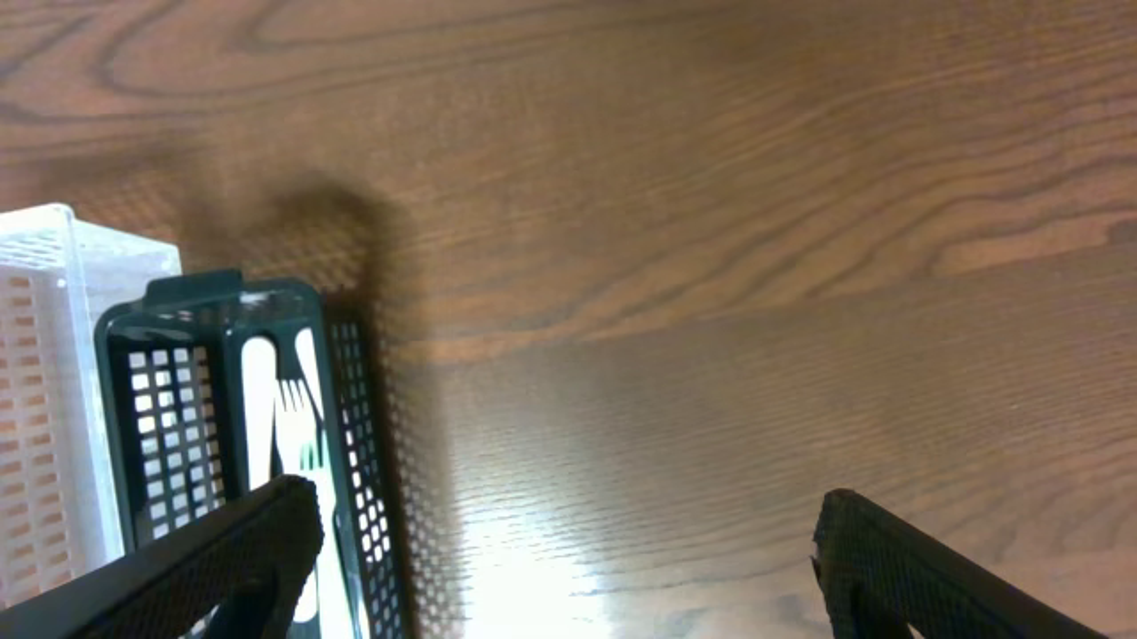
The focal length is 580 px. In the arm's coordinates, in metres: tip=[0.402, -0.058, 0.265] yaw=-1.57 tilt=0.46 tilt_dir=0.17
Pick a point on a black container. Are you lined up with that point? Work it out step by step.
Black container: pixel (171, 336)
Where the gripper would land: (600, 383)
Gap right in the image ≈ -0.257 m
Gap up in the image ≈ 0.028 m
Image right, in the arm's axes = (cos(yaw), sin(yaw)) = (cos(-1.57), sin(-1.57)) = (0.001, -1.000)
Image up, in the arm's axes = (-sin(yaw), cos(yaw)) = (1.000, 0.001)
Move = gap right * image right + gap up * image up = -0.257 * (0.001, -1.000) + 0.028 * (1.000, 0.001) = (0.028, 0.257) m
New position = tip + move = (0.402, -0.058) + (0.028, 0.257) = (0.430, 0.199) m
Length of the move = sqrt(0.028^2 + 0.257^2) = 0.259 m
Lined up (within 0.02 m)? 0.259 >= 0.02, so no
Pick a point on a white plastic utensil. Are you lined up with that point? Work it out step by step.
White plastic utensil: pixel (258, 352)
Where the gripper would land: (600, 383)
Gap right in the image ≈ -0.227 m
Gap up in the image ≈ 0.018 m
Image right, in the arm's axes = (cos(yaw), sin(yaw)) = (cos(-1.57), sin(-1.57)) = (0.001, -1.000)
Image up, in the arm's axes = (-sin(yaw), cos(yaw)) = (1.000, 0.001)
Move = gap right * image right + gap up * image up = -0.227 * (0.001, -1.000) + 0.018 * (1.000, 0.001) = (0.018, 0.227) m
New position = tip + move = (0.402, -0.058) + (0.018, 0.227) = (0.420, 0.169) m
Length of the move = sqrt(0.018^2 + 0.227^2) = 0.228 m
Lined up (within 0.02 m)? 0.228 >= 0.02, so no
